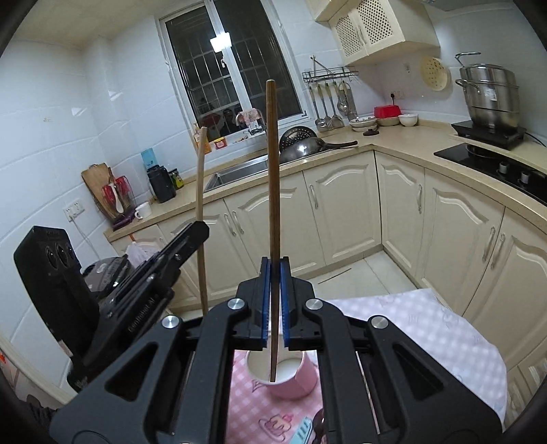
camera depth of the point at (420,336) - 244 mm
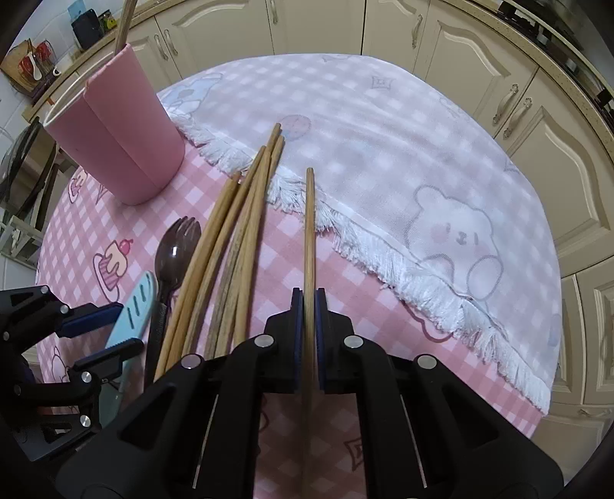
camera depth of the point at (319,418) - 103 mm
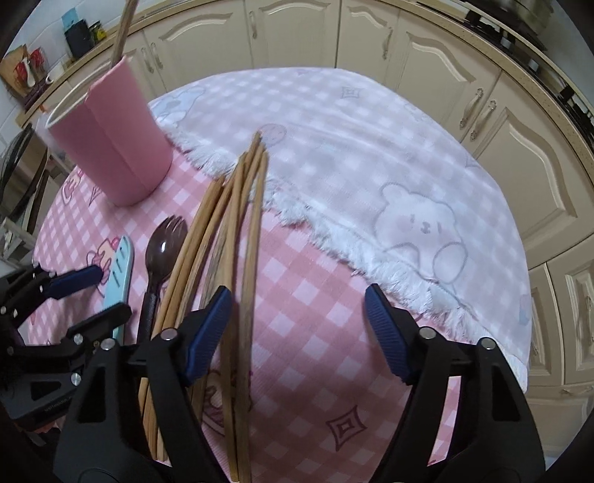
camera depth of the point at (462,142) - 494 mm
